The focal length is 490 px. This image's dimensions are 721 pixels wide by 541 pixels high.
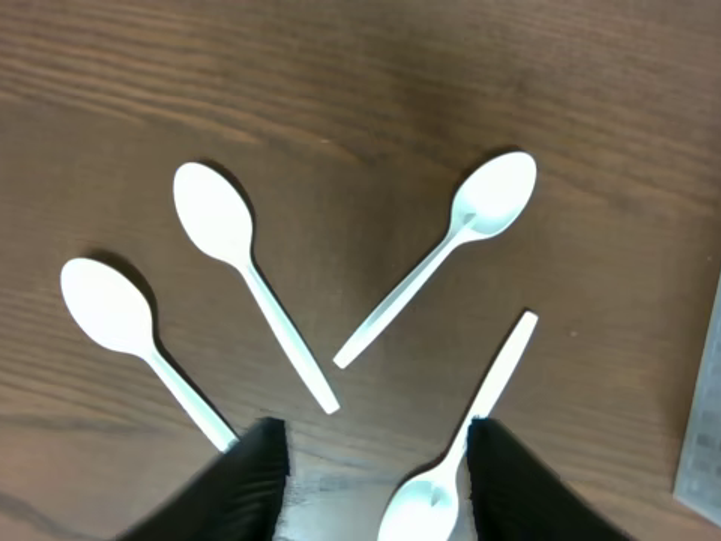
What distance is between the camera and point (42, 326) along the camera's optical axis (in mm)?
292

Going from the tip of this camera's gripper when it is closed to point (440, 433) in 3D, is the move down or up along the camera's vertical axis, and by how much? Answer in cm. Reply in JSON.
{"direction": "down", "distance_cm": 6.1}

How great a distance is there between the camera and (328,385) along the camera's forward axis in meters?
0.286

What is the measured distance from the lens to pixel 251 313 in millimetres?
293

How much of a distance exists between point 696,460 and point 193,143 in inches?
13.61

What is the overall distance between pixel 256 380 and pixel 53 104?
0.220 metres

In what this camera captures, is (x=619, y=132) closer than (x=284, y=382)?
No

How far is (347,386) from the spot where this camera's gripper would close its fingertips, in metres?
0.194

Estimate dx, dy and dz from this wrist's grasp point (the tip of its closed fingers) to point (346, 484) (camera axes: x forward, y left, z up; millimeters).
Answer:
(183, 10, -88)

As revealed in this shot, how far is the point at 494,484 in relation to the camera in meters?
0.072

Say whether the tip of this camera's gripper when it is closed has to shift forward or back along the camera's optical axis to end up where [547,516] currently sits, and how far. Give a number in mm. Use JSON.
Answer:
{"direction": "back", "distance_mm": 37}

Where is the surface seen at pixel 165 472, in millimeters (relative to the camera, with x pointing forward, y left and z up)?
(279, 111, -115)

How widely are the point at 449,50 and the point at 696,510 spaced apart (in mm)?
303

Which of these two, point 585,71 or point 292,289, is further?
point 585,71

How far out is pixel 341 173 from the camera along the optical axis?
0.306 metres

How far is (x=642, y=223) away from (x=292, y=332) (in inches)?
8.97

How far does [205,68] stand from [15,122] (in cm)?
12.4

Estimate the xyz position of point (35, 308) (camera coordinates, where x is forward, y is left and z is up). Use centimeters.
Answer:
(29.4, 19.5, -2.3)

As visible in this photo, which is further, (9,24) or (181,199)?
(9,24)

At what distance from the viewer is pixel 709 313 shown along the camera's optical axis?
0.293 metres

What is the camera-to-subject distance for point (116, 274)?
0.931 ft

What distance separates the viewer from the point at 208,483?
67 mm

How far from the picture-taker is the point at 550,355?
28.9 cm

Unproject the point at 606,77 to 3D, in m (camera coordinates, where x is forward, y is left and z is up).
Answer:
(0.316, -0.162, 0.128)

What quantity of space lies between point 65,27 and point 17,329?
0.198 metres
